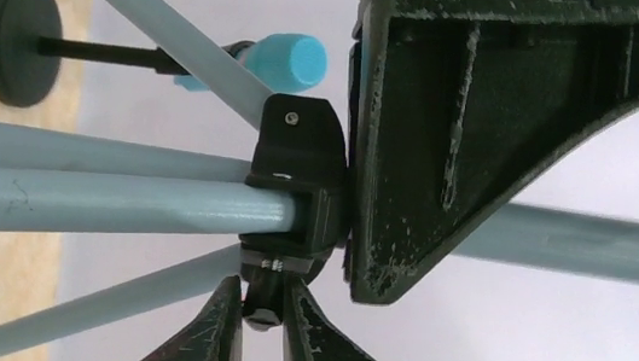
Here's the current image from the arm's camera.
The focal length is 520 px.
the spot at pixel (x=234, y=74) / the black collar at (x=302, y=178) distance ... 39 mm
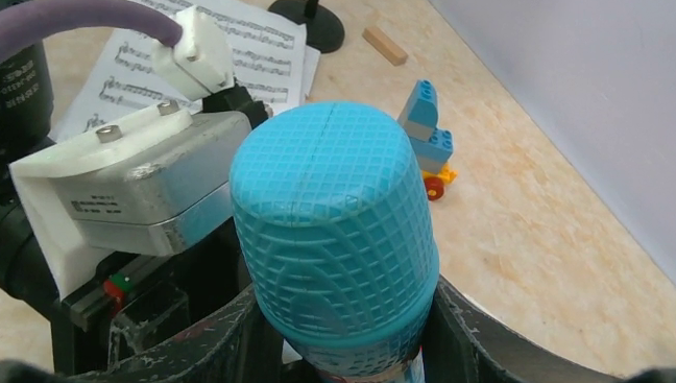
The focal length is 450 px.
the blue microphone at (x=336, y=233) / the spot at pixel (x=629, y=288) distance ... 585 mm
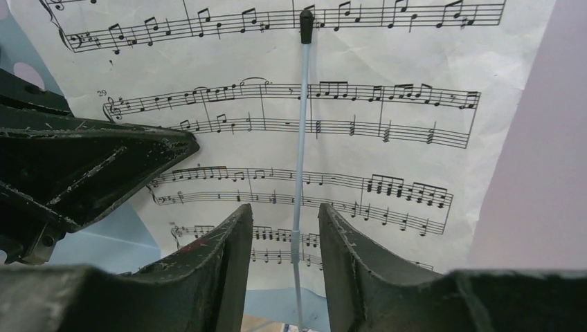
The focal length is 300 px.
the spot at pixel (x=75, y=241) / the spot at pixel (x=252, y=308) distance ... 176 mm
